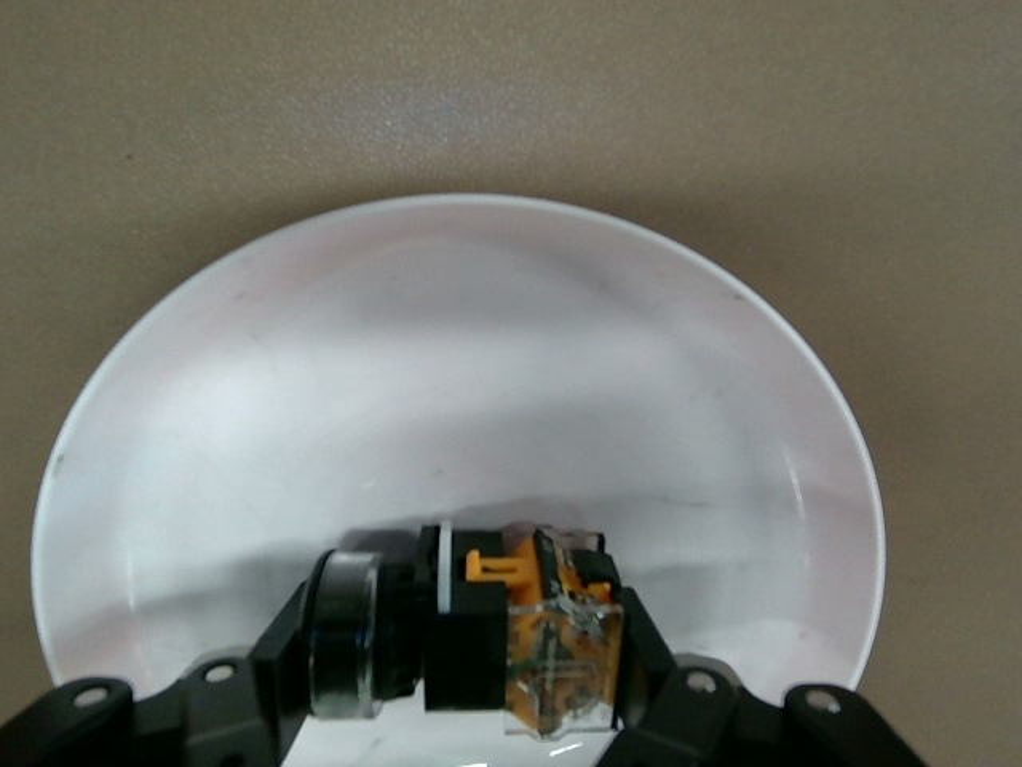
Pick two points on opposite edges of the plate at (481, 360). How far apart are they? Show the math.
Physical size ≈ 16.3 cm
Edges: (56, 442), (865, 450)
Apparent size = sqrt((865 - 56)^2 + (450 - 442)^2) = 809 px
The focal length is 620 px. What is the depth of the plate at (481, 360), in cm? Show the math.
Depth = focal length * physical size / apparent size = 620 * 16.3 / 809 = 12.5 cm
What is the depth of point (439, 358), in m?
0.134
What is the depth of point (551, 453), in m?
0.143
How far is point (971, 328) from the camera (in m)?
0.142
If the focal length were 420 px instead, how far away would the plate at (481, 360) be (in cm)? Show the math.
Depth = focal length * physical size / apparent size = 420 * 16.3 / 809 = 8.5 cm
